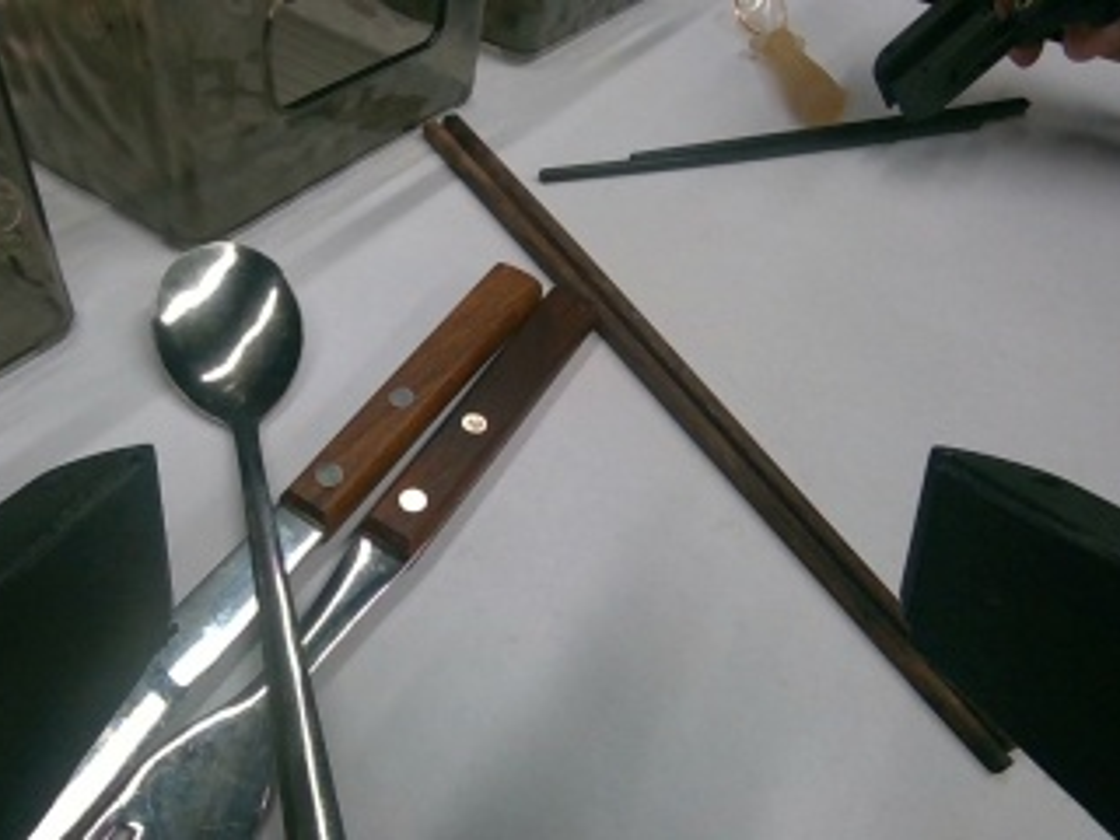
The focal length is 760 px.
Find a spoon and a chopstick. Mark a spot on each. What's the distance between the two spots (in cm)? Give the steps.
Spoon: at (225, 323), depth ≈ 18.7 cm
Chopstick: at (792, 516), depth ≈ 18.1 cm
Offset across the image ≈ 14.5 cm
Depth offset = 18.7 − 18.1 = 0.6 cm
Total distance = √(offset across the image² + depth offset²) = √(14.5² + 0.6²) = 14.5 cm
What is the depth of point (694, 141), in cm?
30.9
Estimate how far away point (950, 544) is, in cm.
7.8
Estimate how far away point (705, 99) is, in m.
0.336
